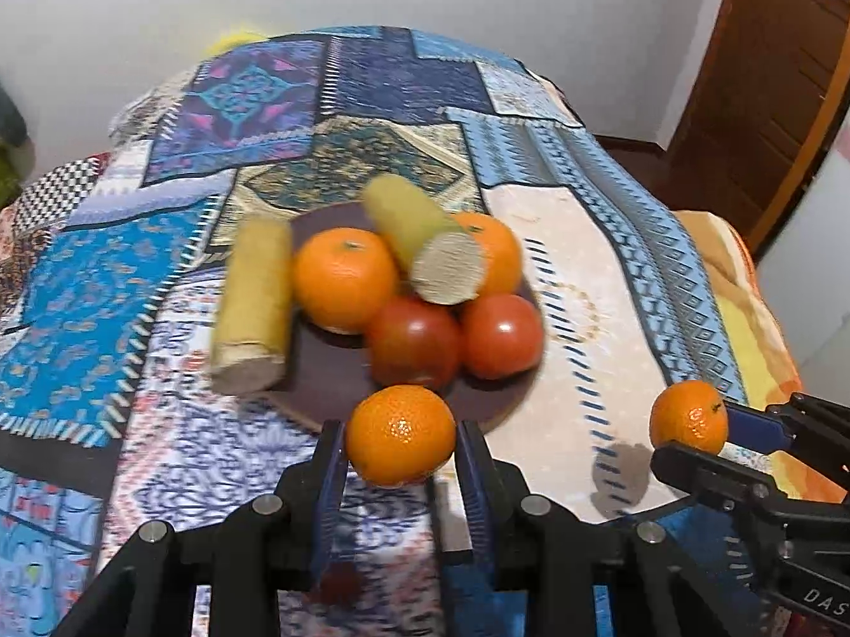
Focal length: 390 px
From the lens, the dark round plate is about 19.7 cm away.
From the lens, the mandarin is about 10.8 cm away.
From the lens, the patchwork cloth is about 22.9 cm away.
